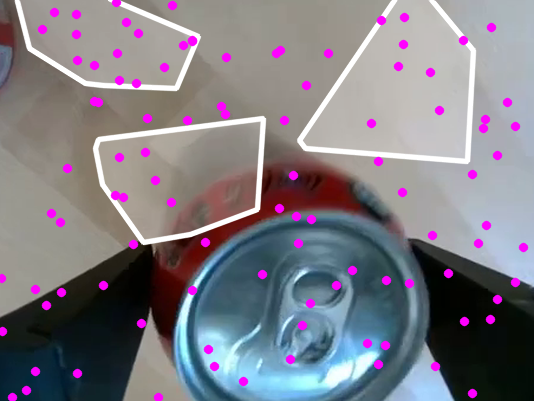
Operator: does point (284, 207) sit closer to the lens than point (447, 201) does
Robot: Yes
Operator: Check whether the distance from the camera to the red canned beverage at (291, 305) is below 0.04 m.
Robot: No
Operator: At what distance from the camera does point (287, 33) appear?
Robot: 0.182 m
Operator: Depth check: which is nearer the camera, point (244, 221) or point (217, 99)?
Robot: Point (244, 221)
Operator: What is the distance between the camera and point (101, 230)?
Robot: 0.192 m
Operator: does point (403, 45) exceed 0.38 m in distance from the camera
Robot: No
